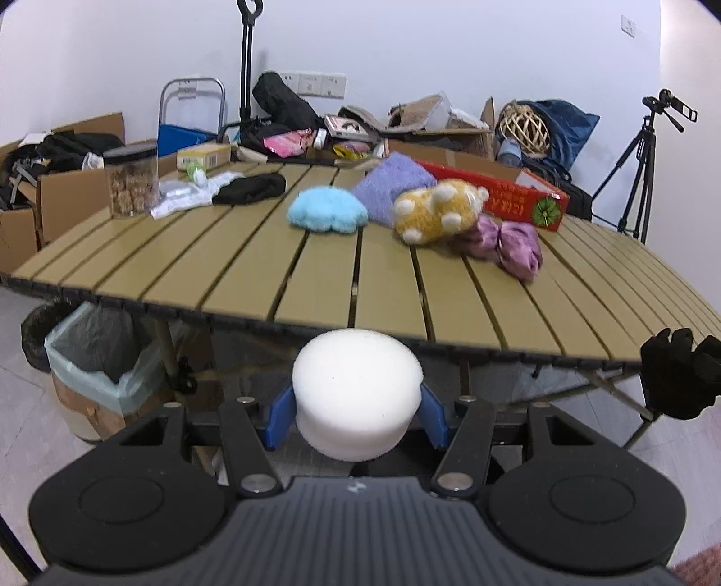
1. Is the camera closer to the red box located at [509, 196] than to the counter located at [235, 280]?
no
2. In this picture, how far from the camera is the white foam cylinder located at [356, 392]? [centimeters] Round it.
Around 13 cm.
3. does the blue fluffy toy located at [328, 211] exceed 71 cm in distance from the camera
no
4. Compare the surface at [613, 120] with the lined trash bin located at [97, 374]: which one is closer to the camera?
It's the lined trash bin located at [97, 374].
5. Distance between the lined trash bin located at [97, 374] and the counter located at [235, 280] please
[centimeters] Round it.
Close to 27 cm.
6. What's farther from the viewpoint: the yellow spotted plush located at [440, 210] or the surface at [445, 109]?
The surface at [445, 109] is further away.
